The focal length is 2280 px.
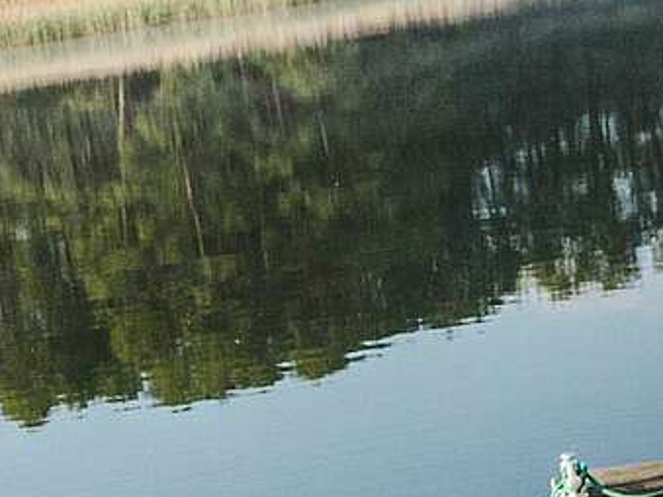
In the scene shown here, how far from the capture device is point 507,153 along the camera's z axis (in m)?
12.7

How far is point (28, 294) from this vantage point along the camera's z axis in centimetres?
1008

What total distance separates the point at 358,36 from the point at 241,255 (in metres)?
14.1

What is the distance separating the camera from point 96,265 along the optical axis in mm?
10584

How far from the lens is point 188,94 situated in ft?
63.1

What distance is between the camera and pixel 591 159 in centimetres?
1198

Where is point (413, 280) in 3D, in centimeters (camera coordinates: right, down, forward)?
(32, 13, 916)

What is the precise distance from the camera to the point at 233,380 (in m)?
7.66

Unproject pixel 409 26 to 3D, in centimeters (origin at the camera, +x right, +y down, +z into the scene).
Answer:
(82, -239, 2487)

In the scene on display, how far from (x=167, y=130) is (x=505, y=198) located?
5.84 metres

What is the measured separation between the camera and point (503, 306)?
839 centimetres

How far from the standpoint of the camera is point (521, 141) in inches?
517

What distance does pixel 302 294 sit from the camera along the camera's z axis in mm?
9171

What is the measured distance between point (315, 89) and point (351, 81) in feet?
1.33

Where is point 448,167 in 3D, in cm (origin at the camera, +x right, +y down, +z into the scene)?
(62, -44, 1246)
